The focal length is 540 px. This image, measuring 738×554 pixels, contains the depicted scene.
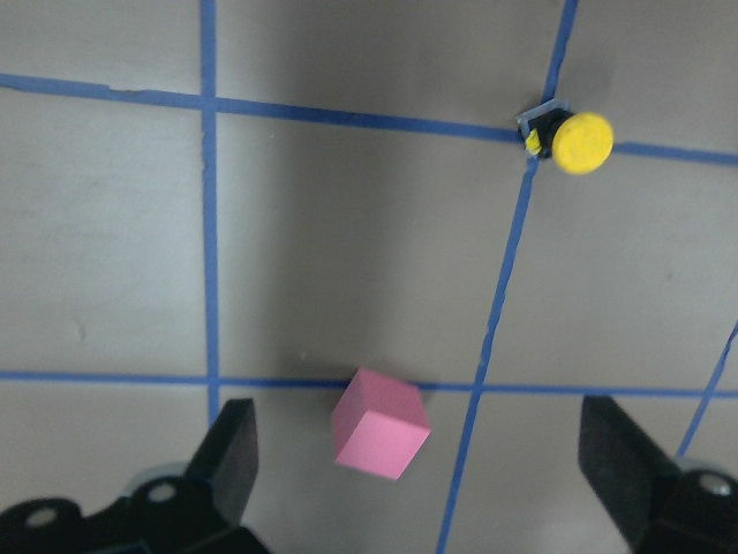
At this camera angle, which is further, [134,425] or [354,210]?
[134,425]

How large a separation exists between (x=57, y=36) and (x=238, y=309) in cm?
22.3

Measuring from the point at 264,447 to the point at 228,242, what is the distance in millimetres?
206

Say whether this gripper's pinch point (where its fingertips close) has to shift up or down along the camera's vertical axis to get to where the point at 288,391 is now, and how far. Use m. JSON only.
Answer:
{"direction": "down", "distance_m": 0.065}

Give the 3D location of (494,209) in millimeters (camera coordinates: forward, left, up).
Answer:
(426, -91, 52)

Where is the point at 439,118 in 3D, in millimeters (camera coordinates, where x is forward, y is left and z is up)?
(390, -44, 113)

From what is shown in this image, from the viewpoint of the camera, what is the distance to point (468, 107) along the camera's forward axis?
1.276 feet

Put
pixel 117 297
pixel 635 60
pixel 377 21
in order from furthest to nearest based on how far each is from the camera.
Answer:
pixel 117 297
pixel 635 60
pixel 377 21

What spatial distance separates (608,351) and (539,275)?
115 millimetres

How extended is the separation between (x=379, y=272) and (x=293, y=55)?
6.87 inches

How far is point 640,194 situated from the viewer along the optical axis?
1.430ft

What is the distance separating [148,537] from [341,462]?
38.1cm

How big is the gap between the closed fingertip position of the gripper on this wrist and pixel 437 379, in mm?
341

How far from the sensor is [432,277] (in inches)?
17.56

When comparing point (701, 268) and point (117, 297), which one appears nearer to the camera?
point (117, 297)

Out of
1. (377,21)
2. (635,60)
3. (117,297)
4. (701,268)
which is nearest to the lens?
(377,21)

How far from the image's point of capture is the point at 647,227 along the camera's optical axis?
450mm

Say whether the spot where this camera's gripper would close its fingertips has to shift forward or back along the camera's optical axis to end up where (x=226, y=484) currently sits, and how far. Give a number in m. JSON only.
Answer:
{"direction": "back", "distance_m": 0.043}

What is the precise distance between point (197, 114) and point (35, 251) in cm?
16.2

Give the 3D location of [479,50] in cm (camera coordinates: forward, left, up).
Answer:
(37.2, -7.0, 15.5)

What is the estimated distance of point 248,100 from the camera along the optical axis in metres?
0.37

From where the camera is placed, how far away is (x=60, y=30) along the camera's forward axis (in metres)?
0.34

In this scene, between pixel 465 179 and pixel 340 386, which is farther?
pixel 340 386

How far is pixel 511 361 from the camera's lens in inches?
19.43

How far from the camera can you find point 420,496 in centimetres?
55.6

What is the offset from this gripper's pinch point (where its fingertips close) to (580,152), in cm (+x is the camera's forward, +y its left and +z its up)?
(17.7, -11.5, 11.5)

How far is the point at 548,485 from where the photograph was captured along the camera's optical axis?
57.1 cm
